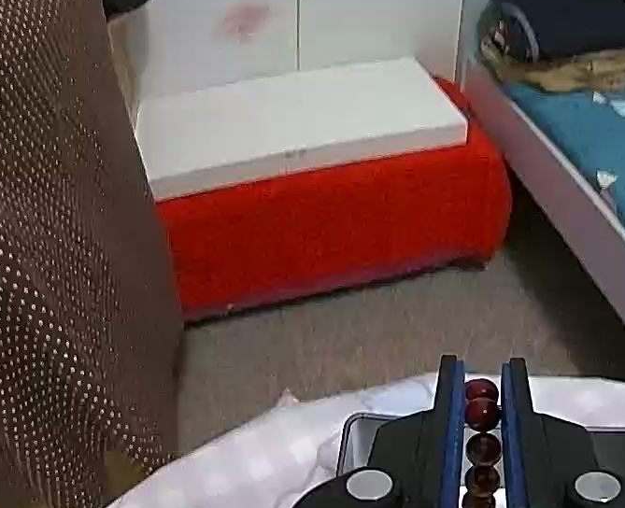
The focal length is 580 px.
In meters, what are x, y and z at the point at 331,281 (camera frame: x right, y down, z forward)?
(0.038, 0.056, 1.190)

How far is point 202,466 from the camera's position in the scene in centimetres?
27.6

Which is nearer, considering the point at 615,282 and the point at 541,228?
the point at 615,282

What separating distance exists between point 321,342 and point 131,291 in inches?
19.09

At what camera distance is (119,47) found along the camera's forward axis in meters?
1.04

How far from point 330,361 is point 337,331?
0.255ft

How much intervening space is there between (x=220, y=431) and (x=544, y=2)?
1.06 metres

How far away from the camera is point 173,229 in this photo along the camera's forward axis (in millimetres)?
1007

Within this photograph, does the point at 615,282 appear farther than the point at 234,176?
No

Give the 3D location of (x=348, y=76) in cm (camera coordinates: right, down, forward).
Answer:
(6.7, -37.9, 119.3)

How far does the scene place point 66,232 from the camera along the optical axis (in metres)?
0.62

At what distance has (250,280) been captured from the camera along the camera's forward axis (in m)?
1.13

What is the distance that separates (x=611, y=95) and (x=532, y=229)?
423mm

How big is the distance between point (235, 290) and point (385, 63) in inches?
23.13

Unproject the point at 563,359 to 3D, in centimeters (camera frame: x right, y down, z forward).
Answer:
(50.6, 22.4, 108.3)

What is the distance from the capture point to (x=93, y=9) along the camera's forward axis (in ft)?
2.31

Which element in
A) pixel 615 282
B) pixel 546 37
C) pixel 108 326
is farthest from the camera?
pixel 546 37

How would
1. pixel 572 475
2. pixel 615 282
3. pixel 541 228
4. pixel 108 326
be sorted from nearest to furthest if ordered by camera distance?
1. pixel 572 475
2. pixel 108 326
3. pixel 615 282
4. pixel 541 228

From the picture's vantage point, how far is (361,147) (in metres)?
1.03

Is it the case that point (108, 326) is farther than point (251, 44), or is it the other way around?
point (251, 44)

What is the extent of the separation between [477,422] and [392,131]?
0.96 m

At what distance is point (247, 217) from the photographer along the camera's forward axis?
3.374ft

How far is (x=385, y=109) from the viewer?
3.558ft
